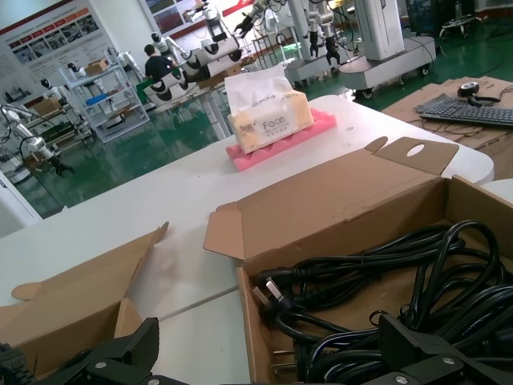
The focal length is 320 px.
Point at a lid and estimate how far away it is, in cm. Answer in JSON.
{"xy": [332, 192], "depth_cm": 40.8}
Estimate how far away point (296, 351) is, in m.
0.258
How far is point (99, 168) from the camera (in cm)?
420.1
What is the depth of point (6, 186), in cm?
208.3
